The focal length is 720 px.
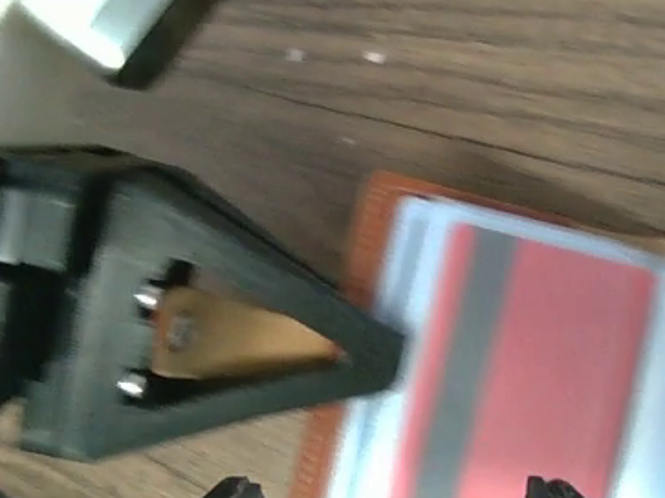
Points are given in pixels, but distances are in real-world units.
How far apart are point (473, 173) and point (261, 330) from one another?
8.5 centimetres

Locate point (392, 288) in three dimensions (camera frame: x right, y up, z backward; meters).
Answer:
(0.016, -0.010, -0.185)

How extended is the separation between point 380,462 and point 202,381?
49 millimetres

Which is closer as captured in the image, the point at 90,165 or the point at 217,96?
the point at 90,165

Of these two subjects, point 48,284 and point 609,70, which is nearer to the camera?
point 48,284

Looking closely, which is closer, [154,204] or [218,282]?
[154,204]

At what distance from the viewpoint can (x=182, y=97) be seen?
0.939 ft

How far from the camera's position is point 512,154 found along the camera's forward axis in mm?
215

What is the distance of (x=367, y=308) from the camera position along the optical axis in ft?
0.611

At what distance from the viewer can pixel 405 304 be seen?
7.23 inches

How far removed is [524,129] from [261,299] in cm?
10.1

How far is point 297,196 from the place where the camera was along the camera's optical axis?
250 millimetres

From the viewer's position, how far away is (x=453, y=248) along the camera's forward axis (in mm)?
181

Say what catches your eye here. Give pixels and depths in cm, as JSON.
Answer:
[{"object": "red card", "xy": [523, 422], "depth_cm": 17.6}]

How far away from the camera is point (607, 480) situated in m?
0.173

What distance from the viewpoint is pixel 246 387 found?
17.5cm

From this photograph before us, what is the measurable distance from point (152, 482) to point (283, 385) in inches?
4.22

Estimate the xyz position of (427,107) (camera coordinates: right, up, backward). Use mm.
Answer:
(31, 46, -232)
